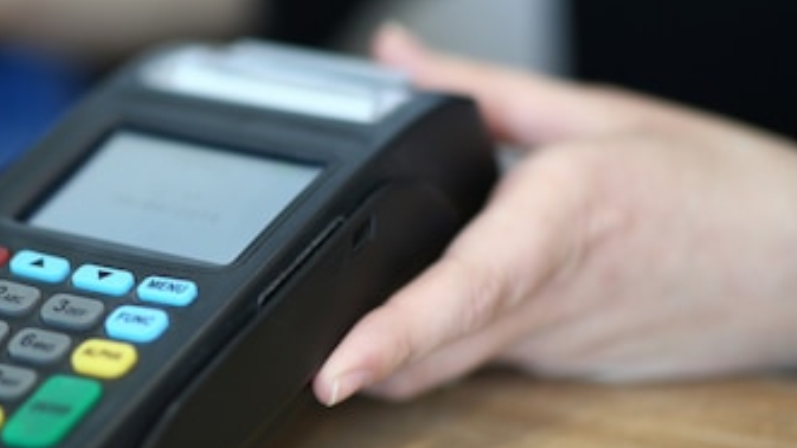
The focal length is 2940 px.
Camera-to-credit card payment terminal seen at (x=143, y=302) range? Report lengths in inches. 23 inches
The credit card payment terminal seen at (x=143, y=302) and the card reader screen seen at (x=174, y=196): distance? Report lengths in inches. 2 inches
